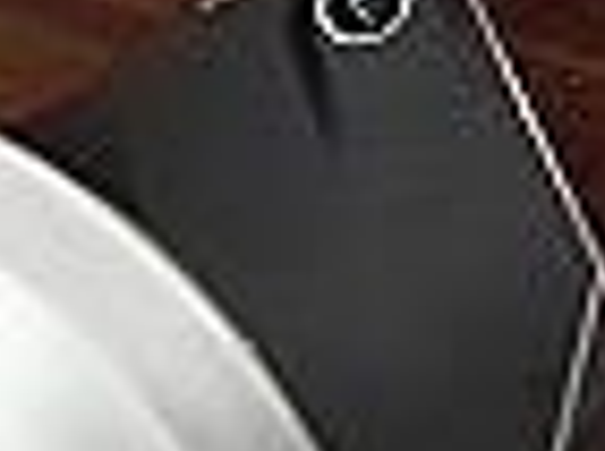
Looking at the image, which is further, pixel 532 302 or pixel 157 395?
pixel 532 302

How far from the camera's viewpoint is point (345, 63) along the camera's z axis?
1.519 feet

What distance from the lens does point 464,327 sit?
16.64 inches

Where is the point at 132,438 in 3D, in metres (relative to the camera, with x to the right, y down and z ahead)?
(-0.029, 0.036, 0.127)

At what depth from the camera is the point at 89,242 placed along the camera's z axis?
11.5 cm

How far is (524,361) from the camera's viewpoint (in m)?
0.412

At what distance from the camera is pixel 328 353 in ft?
1.430

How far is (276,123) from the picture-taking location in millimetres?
474

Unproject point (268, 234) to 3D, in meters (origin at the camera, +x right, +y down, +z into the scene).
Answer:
(-0.021, 0.005, 0.463)

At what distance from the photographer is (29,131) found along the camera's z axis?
550 millimetres

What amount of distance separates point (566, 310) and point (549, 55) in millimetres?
365

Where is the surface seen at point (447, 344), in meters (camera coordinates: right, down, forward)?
(0.073, 0.063, 0.422)

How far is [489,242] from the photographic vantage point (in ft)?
1.420

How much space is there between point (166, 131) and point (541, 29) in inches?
15.07

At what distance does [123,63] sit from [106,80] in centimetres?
1.7

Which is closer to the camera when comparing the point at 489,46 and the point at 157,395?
the point at 157,395

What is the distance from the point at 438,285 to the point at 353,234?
2.13 inches

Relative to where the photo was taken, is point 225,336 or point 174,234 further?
point 174,234

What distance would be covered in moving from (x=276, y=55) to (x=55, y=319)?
373 millimetres

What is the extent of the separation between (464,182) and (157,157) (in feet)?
0.608

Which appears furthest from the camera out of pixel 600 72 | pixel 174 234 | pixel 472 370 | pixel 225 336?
pixel 600 72

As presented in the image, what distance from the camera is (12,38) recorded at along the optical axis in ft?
2.799

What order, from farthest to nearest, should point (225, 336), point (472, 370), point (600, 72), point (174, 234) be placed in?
point (600, 72)
point (174, 234)
point (472, 370)
point (225, 336)
